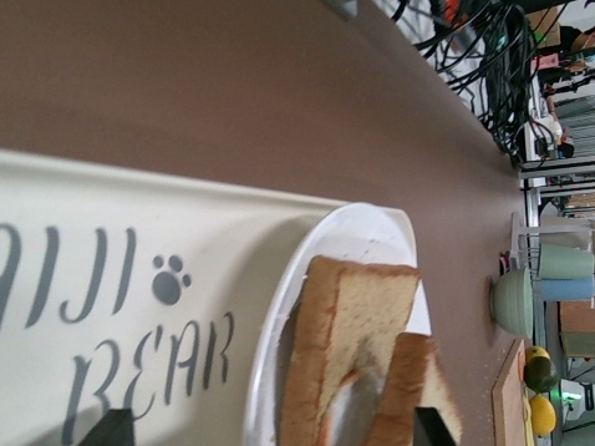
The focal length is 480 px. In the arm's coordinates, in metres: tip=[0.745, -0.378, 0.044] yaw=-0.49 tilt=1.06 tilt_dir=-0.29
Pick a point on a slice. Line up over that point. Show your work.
Slice: at (355, 308)
Going straight down, the gripper lands at: (180, 403)
Gap right in the image ≈ 0.080 m
Gap up in the image ≈ 0.033 m
Image right, in the arm's axes = (cos(yaw), sin(yaw)) = (cos(-0.49), sin(-0.49)) = (0.882, -0.471)
Image up, in the arm's axes = (-sin(yaw), cos(yaw)) = (0.471, 0.882)
Move = gap right × image right + gap up × image up = 0.080 × (0.882, -0.471) + 0.033 × (0.471, 0.882) = (0.086, -0.009) m
New position = tip + move = (0.745, -0.378) + (0.086, -0.009) = (0.831, -0.387) m
Distance to move = √(0.086² + (-0.009)²) = 0.086 m
Lined up before moving (within 0.02 m)? 0.086 ≥ 0.02, so no
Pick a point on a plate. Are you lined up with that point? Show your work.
Plate: at (360, 233)
Going straight down, the gripper lands at: (180, 403)
Gap right in the image ≈ 0.128 m
Gap up in the image ≈ 0.074 m
Image right, in the arm's axes = (cos(yaw), sin(yaw)) = (cos(-0.49), sin(-0.49)) = (0.882, -0.471)
Image up, in the arm's axes = (-sin(yaw), cos(yaw)) = (0.471, 0.882)
Move = gap right × image right + gap up × image up = 0.128 × (0.882, -0.471) + 0.074 × (0.471, 0.882) = (0.148, 0.005) m
New position = tip + move = (0.745, -0.378) + (0.148, 0.005) = (0.893, -0.373) m
Distance to move = √(0.148² + 0.005²) = 0.148 m
Lined up (within 0.02 m)? 0.148 ≥ 0.02, so no
